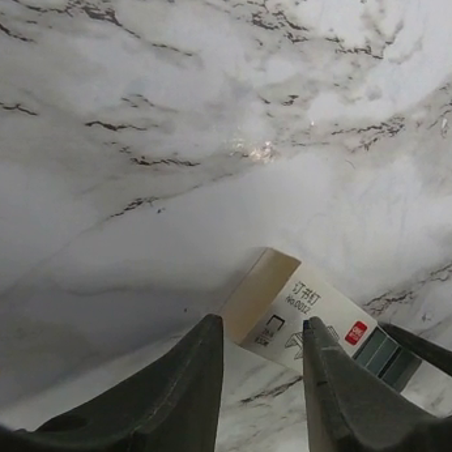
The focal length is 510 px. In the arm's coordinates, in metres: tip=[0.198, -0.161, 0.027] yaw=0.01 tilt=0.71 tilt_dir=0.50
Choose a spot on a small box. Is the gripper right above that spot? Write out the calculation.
Small box: pixel (282, 291)
Spot straight below the gripper: (255, 320)
Error right in the image ≈ 0.009 m
Error up in the image ≈ 0.007 m
Image right, in the arm's axes = (cos(yaw), sin(yaw)) = (cos(0.01), sin(0.01)) = (1.000, 0.010)
Image up, in the arm's axes = (-sin(yaw), cos(yaw)) = (-0.010, 1.000)
Move = error right * image right + error up * image up = 0.009 * (1.000, 0.010) + 0.007 * (-0.010, 1.000) = (0.009, 0.007) m
Target = tip + move = (0.198, -0.161) + (0.009, 0.007) = (0.207, -0.154) m
Length of the move = sqrt(0.009^2 + 0.007^2) = 0.011 m
Lined up (within 0.02 m)? 0.011 < 0.02, so yes
